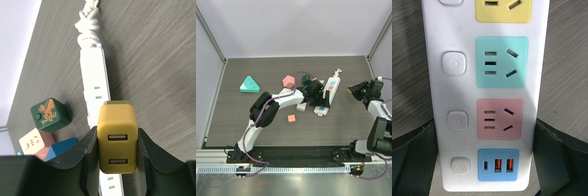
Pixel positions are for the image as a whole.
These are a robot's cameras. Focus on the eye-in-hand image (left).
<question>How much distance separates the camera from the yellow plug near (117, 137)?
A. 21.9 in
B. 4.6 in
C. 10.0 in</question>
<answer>B. 4.6 in</answer>
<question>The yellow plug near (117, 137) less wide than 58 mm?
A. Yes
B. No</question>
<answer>A. Yes</answer>
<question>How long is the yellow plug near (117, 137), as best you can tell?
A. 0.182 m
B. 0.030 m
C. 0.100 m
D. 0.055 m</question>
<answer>D. 0.055 m</answer>
